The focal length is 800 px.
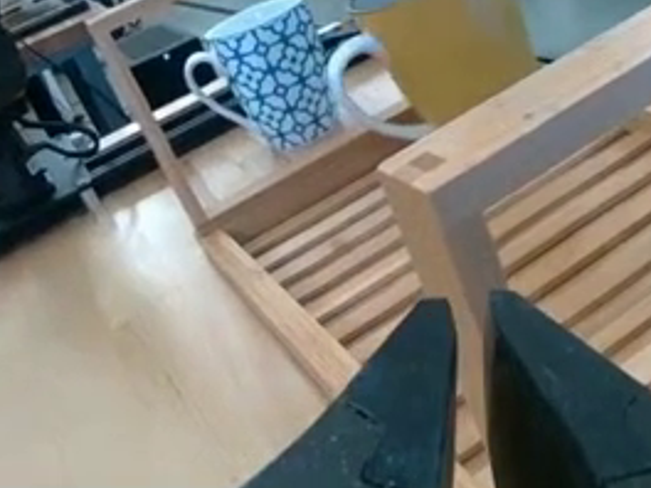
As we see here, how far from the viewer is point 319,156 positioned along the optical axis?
54.5 cm

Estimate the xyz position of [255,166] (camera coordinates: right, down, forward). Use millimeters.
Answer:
(-56, -64, 659)

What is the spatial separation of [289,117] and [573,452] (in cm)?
58.3

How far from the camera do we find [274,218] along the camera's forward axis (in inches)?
21.25

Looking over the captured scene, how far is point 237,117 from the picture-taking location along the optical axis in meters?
0.689

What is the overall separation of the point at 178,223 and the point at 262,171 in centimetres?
7.8

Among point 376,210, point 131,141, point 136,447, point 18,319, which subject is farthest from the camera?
point 131,141

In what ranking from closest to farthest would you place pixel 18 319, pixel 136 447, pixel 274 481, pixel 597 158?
pixel 274 481, pixel 136 447, pixel 597 158, pixel 18 319

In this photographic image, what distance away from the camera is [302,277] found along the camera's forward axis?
46.9cm

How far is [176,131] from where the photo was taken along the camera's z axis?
0.763 m

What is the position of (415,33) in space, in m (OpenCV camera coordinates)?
(0.053, -0.123, 0.456)

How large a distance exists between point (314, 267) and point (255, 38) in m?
0.220

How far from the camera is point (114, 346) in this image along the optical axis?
0.491 meters

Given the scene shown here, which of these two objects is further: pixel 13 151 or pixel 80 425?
pixel 13 151

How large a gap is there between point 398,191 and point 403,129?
1.303 ft

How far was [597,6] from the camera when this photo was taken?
10.694 ft

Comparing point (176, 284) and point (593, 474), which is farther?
point (176, 284)

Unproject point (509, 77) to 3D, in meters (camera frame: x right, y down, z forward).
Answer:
(0.110, -0.099, 0.463)

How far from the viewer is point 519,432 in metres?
0.084

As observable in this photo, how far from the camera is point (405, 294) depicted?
15.94 inches

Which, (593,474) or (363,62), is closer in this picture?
(593,474)

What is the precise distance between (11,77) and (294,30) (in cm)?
25.1

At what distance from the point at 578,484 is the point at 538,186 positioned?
0.397 metres
